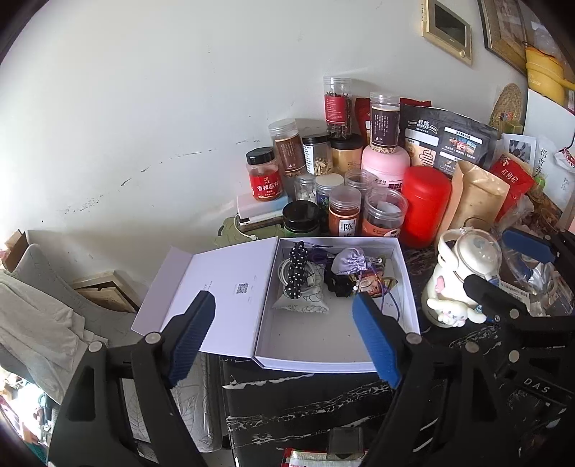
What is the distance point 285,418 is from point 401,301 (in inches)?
10.26

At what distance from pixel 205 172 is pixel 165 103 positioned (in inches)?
7.57

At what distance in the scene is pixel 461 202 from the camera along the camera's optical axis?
333 mm

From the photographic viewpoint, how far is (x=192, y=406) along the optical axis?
0.441m

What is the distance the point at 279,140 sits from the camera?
0.422m

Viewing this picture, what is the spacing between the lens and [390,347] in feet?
0.225

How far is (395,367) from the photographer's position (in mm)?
61

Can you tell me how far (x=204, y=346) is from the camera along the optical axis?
0.287m

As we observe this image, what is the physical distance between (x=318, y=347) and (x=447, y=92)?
735 mm

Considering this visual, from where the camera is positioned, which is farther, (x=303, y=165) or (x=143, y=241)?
(x=143, y=241)

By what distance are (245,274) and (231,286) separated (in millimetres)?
31

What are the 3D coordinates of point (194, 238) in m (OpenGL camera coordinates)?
(-0.254, -0.020, -0.591)

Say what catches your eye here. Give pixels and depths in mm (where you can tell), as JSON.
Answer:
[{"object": "lilac drawstring pouch", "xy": [347, 260], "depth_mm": 349}, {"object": "white cartoon-dog kettle", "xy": [456, 284], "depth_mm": 222}, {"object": "polka-dot hair tie", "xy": [298, 269]}, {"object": "red canister", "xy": [426, 205], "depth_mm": 344}, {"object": "open white box", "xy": [306, 345], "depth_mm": 307}, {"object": "pink bottle", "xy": [385, 162], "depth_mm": 389}]

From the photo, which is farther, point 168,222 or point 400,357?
point 168,222

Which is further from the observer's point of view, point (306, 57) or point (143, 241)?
point (143, 241)

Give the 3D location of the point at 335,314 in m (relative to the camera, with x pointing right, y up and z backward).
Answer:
(0.084, -0.137, -0.339)

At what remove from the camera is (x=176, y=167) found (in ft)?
1.505

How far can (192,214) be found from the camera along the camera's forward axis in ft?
1.786
